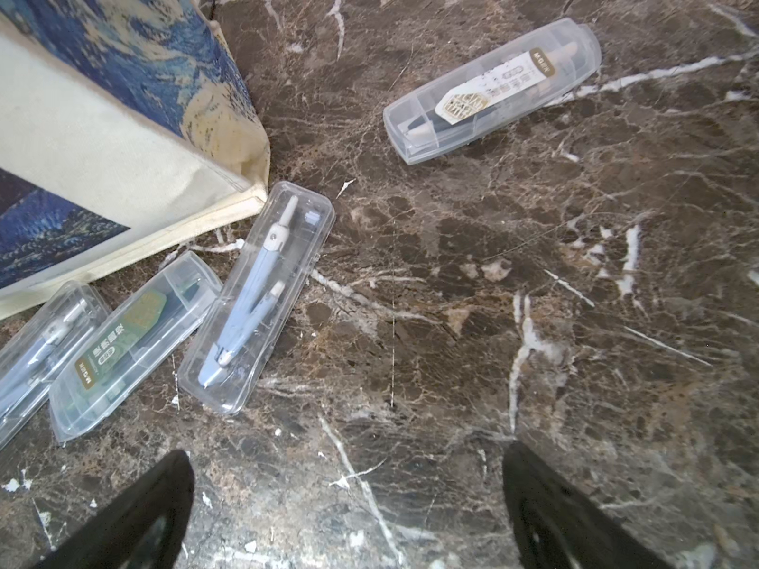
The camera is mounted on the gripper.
Query: Given the frosted case at (162, 313), is the marble left or right of it in the image?
a. left b. right
Result: b.
Query: Would the fingertips undershoot the frosted case at (162, 313) if the gripper advanced 7 centimetres?
a. No b. Yes
Result: b.
Query: Would moving the gripper ahead by 20 centimetres carry its fingertips past the marble?
a. No b. Yes
Result: b.
